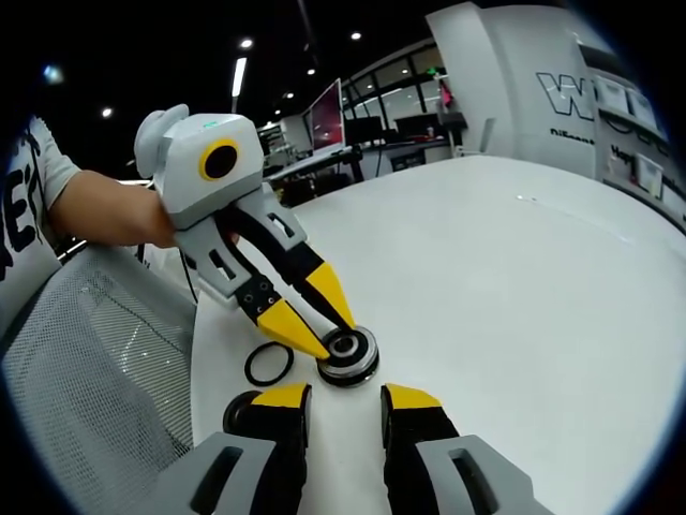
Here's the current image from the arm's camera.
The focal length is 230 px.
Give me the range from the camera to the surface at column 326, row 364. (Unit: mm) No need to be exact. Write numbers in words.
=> one hundred thirty-four millimetres
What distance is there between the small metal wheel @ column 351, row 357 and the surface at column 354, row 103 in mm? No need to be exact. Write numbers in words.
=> four thousand two hundred forty-five millimetres
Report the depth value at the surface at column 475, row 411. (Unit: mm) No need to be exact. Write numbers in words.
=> ninety-six millimetres
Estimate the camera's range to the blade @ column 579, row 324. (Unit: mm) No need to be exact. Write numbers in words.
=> no blade in this image
